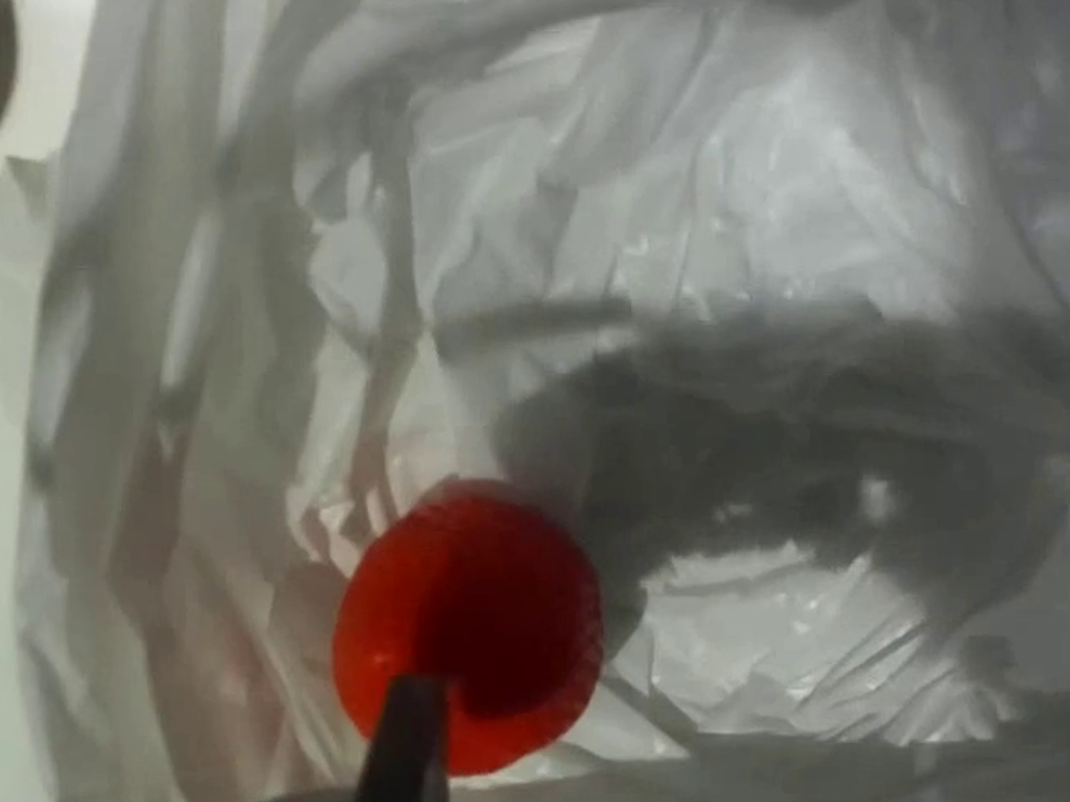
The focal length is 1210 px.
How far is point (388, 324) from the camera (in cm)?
18.4
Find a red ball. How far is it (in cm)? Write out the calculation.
Position in the image: (485, 594)
Edges: (351, 576), (595, 679)
Size in pixels = √((595 - 351)² + (679 - 576)²) = 265 px
Physical size ≈ 4.1 cm
Depth = focal length · physical size / size in pixels = 1210 · 4.1 / 265 = 18.7 cm
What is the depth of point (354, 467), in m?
0.198
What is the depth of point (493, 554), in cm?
18.1
